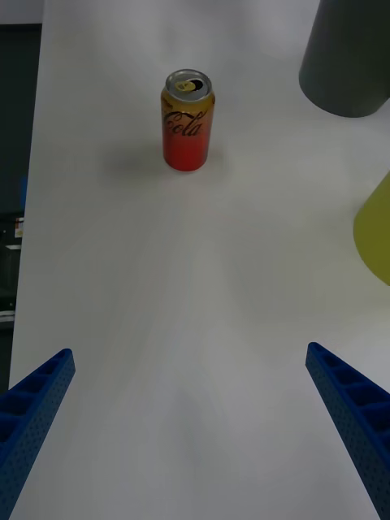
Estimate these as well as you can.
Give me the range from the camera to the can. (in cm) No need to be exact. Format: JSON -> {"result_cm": 37}
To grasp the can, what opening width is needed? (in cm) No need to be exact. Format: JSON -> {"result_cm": 6}
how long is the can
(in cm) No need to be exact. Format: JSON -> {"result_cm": 13}
